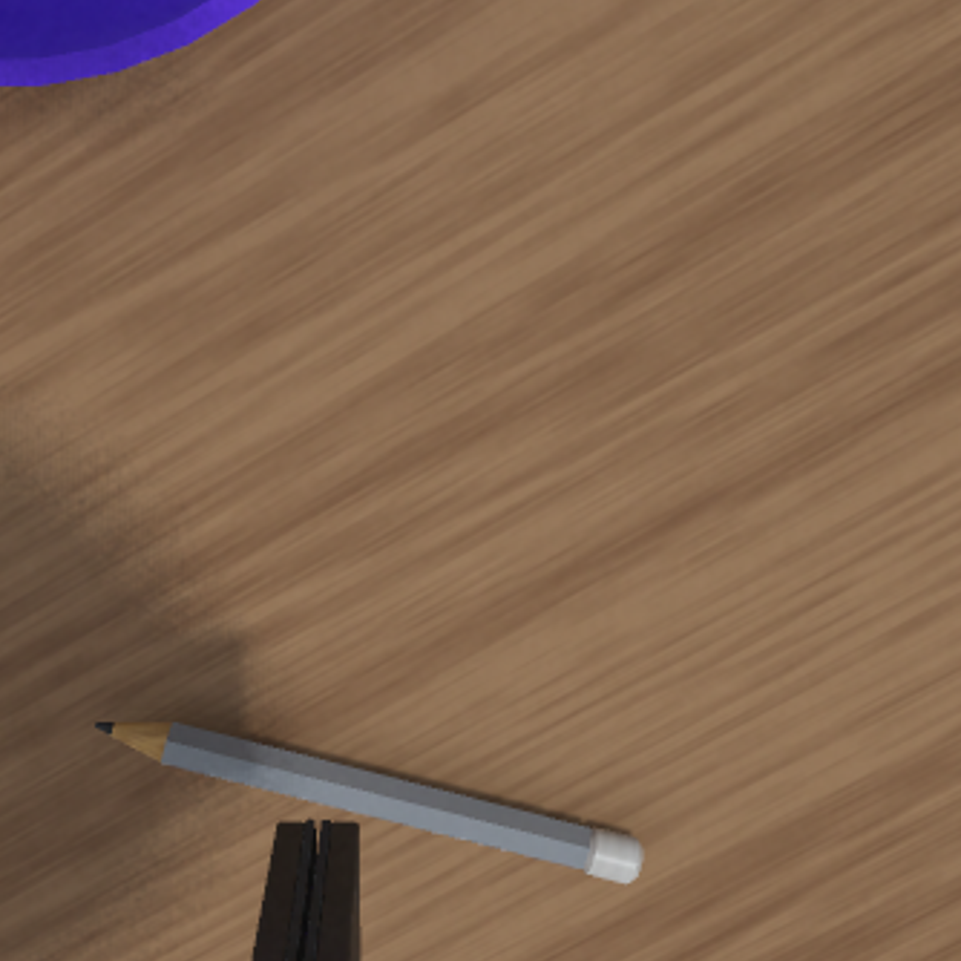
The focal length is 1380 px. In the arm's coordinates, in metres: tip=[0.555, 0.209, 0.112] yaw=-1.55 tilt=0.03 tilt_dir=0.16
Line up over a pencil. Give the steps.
Pencil: at (384, 798)
Where the gripper would land: (346, 695)
Gap right in the image ≈ 0.006 m
Gap up in the image ≈ -0.013 m
Image right, in the arm's axes = (cos(yaw), sin(yaw)) = (cos(-1.55), sin(-1.55)) = (0.021, -1.000)
Image up, in the arm's axes = (-sin(yaw), cos(yaw)) = (1.000, 0.021)
Move = gap right × image right + gap up × image up = 0.006 × (0.021, -1.000) + (-0.013) × (1.000, 0.021) = (-0.013, -0.006) m
Goal = tip + move = (0.555, 0.209) + (-0.013, -0.006) = (0.542, 0.203) m
Distance to move = √((-0.013)² + (-0.006)²) = 0.014 m
Lined up before moving (within 0.02 m)? 0.014 < 0.02, so yes
